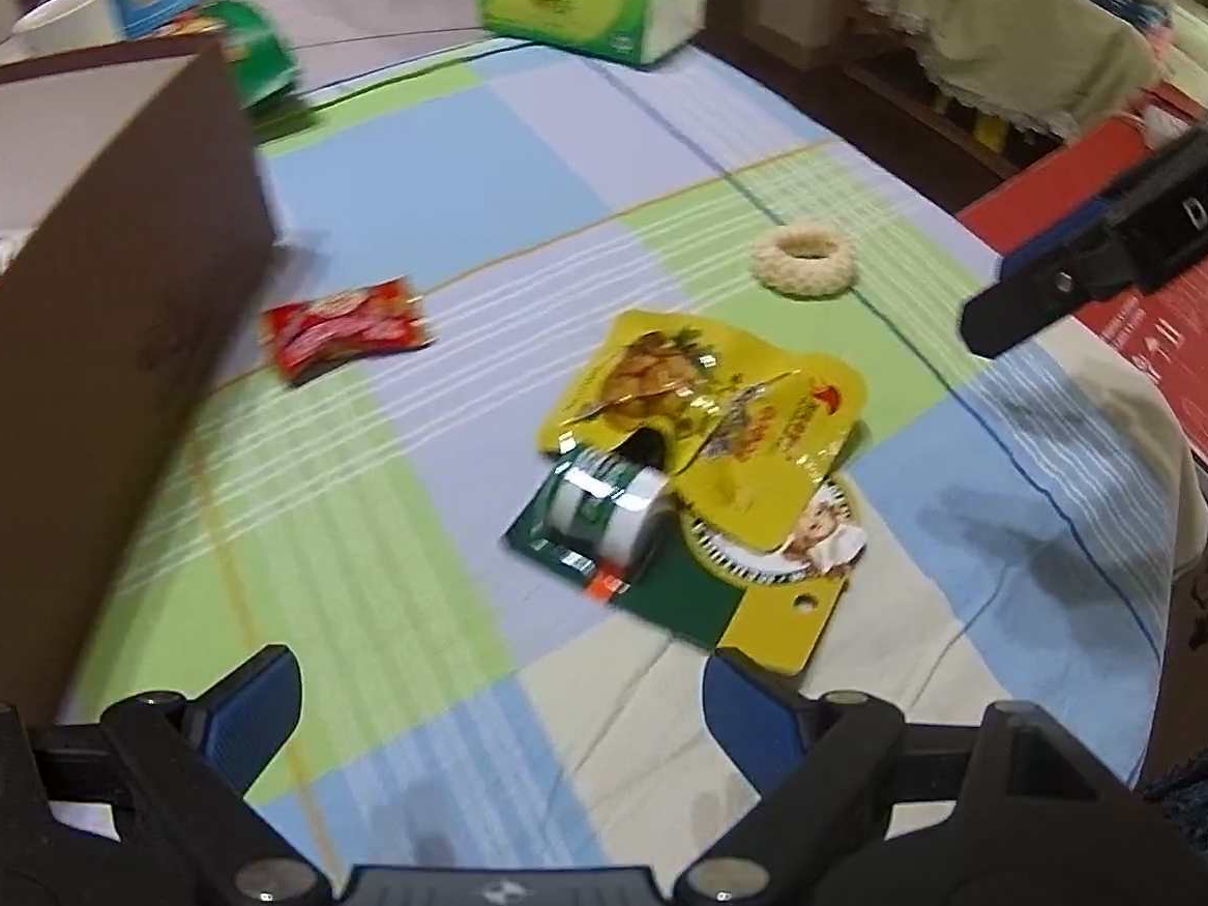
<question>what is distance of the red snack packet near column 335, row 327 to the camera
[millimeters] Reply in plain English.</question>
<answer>The distance between the lens and the red snack packet near column 335, row 327 is 308 mm.</answer>
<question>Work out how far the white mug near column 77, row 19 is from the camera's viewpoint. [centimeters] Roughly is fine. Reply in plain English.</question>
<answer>Looking through the camera, the white mug near column 77, row 19 is about 47 cm away.</answer>
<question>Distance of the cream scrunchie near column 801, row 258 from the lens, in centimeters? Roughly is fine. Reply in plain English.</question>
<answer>Measured from the camera, the cream scrunchie near column 801, row 258 is 34 cm away.</answer>
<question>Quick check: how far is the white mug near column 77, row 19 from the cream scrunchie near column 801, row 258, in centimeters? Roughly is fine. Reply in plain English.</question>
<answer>Taking depth into account, the white mug near column 77, row 19 and the cream scrunchie near column 801, row 258 are 56 cm apart.</answer>
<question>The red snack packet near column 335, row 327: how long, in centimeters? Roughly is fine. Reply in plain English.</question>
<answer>Lengthwise, the red snack packet near column 335, row 327 comes in at around 7 cm.</answer>
